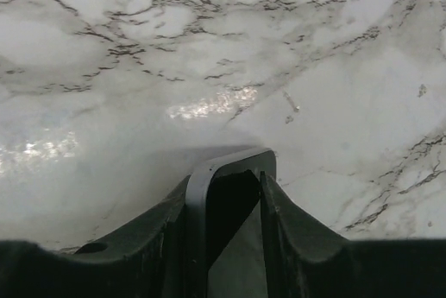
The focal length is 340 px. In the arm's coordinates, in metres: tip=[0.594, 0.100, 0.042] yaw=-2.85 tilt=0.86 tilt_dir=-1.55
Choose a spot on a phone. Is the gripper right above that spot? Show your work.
Phone: at (239, 275)
Where the gripper would land: (229, 183)
Gap right in the image ~ 0.005 m
Gap up in the image ~ -0.042 m
Image right, in the arm's axes = (cos(yaw), sin(yaw)) = (cos(-2.85), sin(-2.85)) = (-0.958, -0.287)
Image up, in the arm's axes = (-sin(yaw), cos(yaw)) = (0.287, -0.958)
Move = gap right * image right + gap up * image up = 0.005 * (-0.958, -0.287) + (-0.042) * (0.287, -0.958) = (-0.017, 0.039) m
Goal = tip + move = (0.594, 0.100) + (-0.017, 0.039) = (0.577, 0.139) m
Length of the move = sqrt((-0.017)**2 + 0.039**2) = 0.043 m
Lined up (within 0.02 m)? 0.043 >= 0.02, so no
